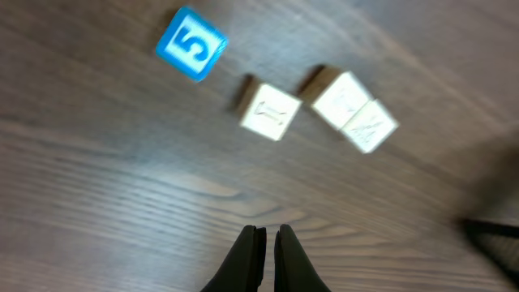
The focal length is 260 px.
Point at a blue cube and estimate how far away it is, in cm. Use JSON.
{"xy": [191, 45], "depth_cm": 14.4}
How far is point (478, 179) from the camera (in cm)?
26.8
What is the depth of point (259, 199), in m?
0.227
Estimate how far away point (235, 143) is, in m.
0.203
